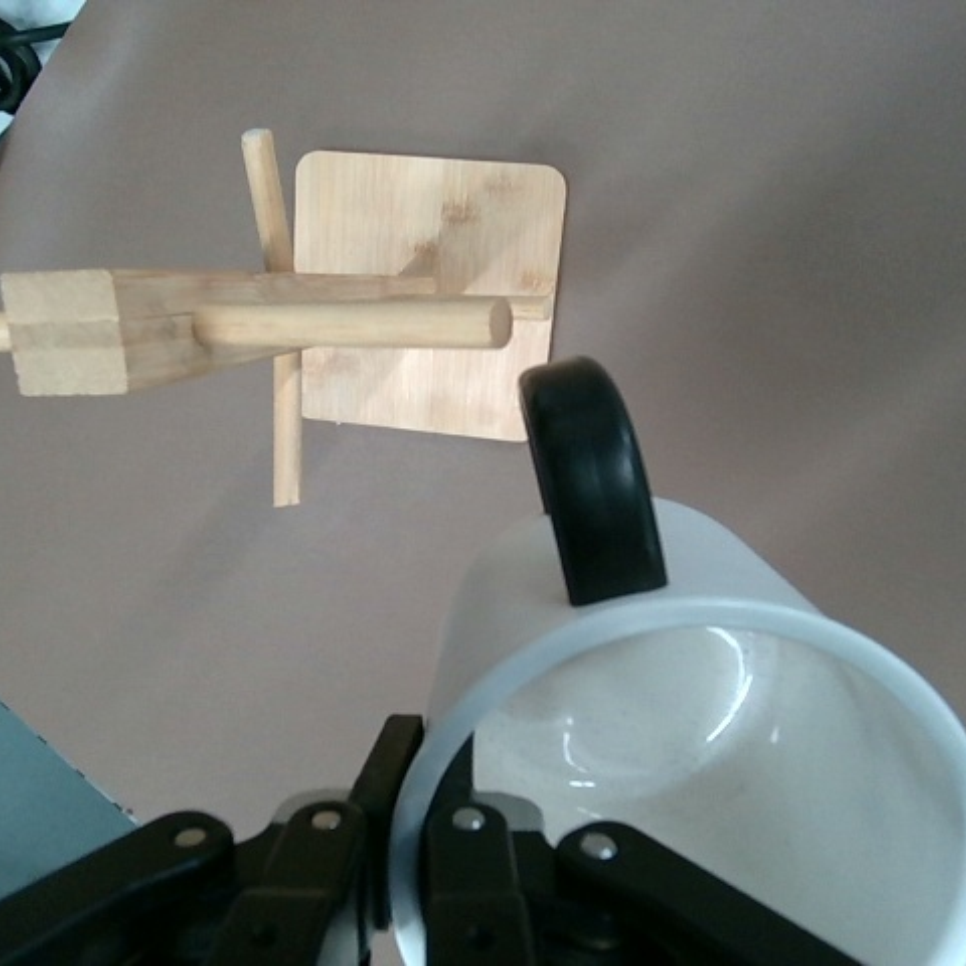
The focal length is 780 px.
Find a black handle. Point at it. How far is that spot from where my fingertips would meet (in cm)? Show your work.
Where the fingertips would meet: pixel (422, 786), depth: about 16.4 cm
Black handle: pixel (592, 481), depth: about 11.7 cm
Forward = object depth - fingertip depth = 11.7 - 16.4 = -4.7 cm
Right of the fingertips: about 2.8 cm
Down from the fingertips: about -6.4 cm
Straight-line distance = sqrt(forward^2 + right^2 + down^2) = sqrt((-4.7)^2 + 2.8^2 + (-6.4)^2) = 8.4 cm
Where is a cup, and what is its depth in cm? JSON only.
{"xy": [636, 675], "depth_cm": 19.7}
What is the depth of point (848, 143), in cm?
42.4
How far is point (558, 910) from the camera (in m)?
0.11
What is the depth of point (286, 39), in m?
0.45
